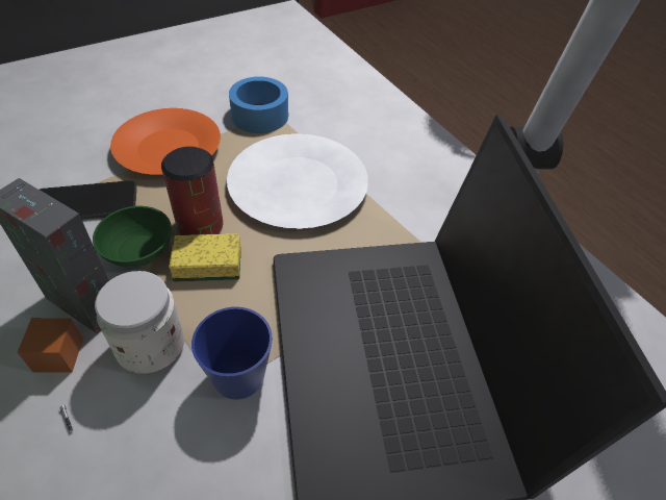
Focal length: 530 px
Query: in the picture how much farther away the sponge at column 205, row 257 is than the jar at column 139, row 321
Result: 14.6 cm
Query: Tell me the distance from the viewpoint to the phone at column 96, row 197.
Result: 79.3 cm
Query: Checking: how far is the sponge at column 205, row 257 from the jar at column 139, row 321?
Result: 16.3 cm
Query: In this image, which is closer: the point at column 253, row 207 or the point at column 536, row 427?
Result: The point at column 536, row 427
